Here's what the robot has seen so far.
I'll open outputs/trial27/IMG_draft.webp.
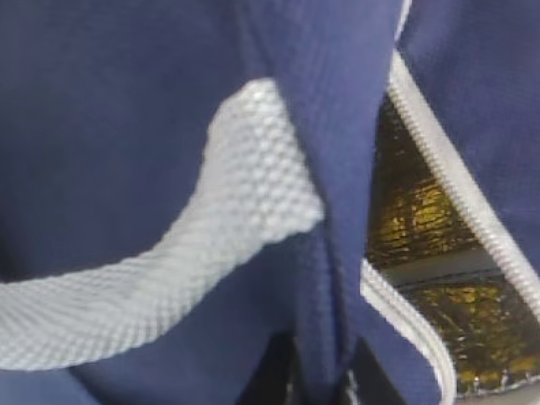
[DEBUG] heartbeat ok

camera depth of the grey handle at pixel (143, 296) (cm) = 10
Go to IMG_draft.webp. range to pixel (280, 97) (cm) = 9
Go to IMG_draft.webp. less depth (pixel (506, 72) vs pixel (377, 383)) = pixel (377, 383)
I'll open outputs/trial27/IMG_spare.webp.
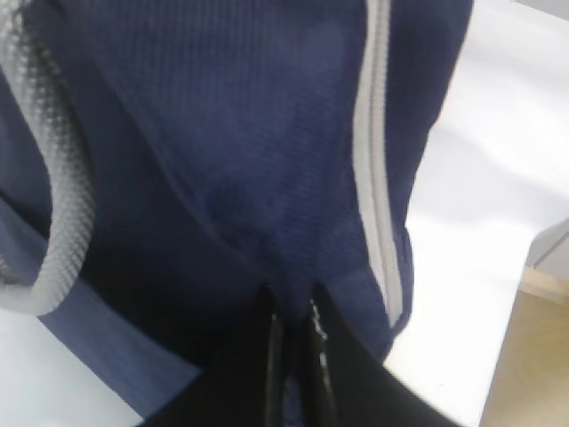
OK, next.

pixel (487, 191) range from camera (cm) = 34
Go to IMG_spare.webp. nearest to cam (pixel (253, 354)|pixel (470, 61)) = pixel (253, 354)
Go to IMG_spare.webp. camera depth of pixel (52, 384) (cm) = 22
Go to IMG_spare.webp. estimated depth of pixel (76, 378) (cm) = 22
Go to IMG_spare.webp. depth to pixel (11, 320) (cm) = 23
